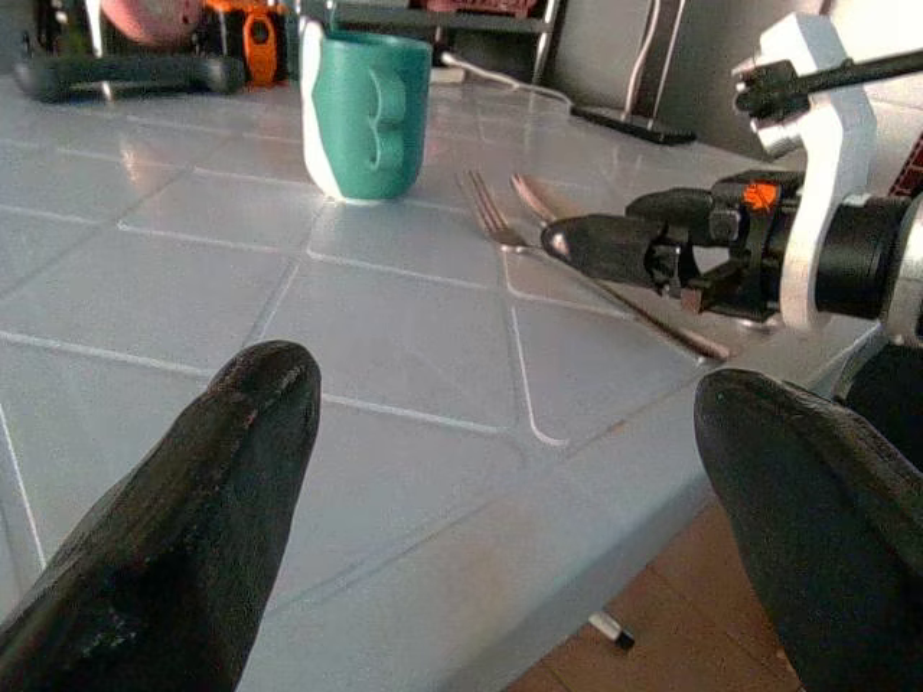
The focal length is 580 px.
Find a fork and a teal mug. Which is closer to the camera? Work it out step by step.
Fork: pixel (488, 215), depth ≈ 38.1 cm
Teal mug: pixel (364, 80), depth ≈ 32.0 cm
Comparison: 32.0 < 38.1
Closer to the camera: teal mug
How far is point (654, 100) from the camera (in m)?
0.93
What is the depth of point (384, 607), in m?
0.14
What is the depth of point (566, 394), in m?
0.23
